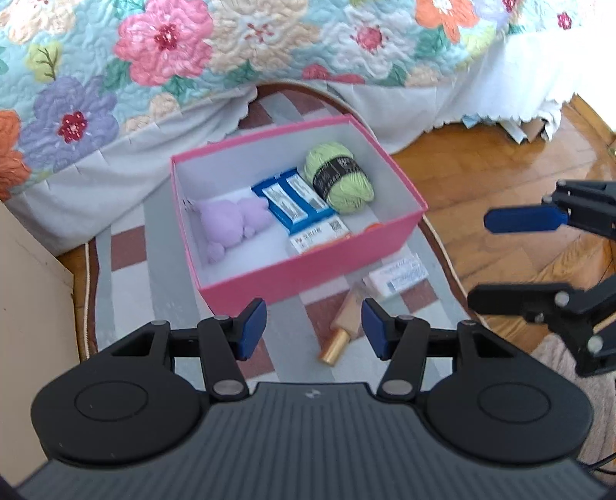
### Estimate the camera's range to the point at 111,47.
I'd estimate 239 mm.

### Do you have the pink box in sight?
Yes

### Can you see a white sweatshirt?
No

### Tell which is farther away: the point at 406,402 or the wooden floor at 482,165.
The more distant is the wooden floor at 482,165.

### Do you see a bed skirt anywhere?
Yes

